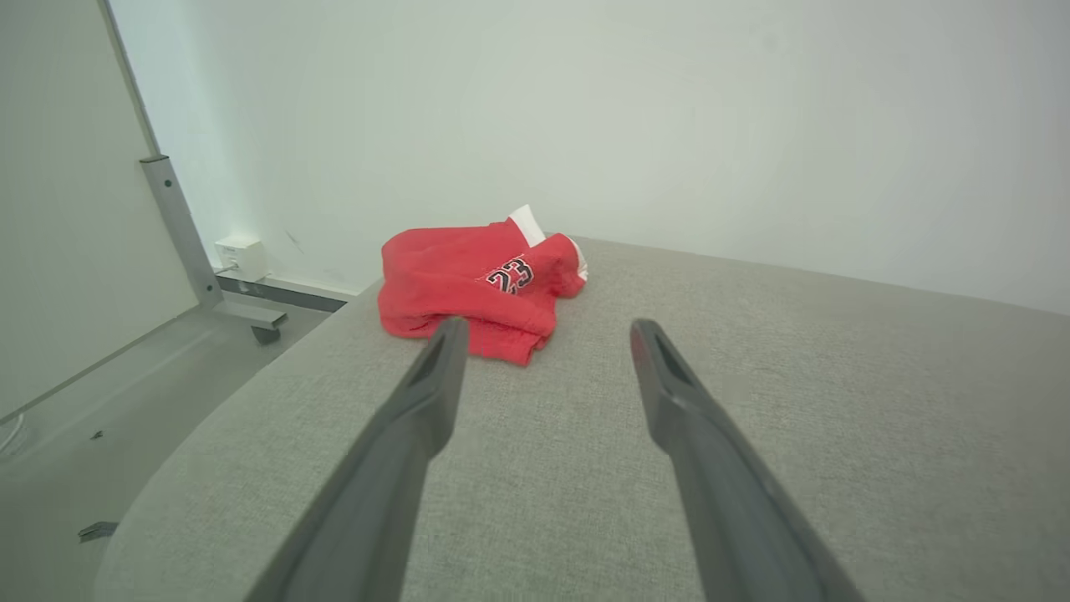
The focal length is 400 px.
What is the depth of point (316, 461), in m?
0.238
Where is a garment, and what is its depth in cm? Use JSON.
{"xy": [488, 274], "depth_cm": 32.5}
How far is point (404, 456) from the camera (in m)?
0.070
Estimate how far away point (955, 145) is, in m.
0.519
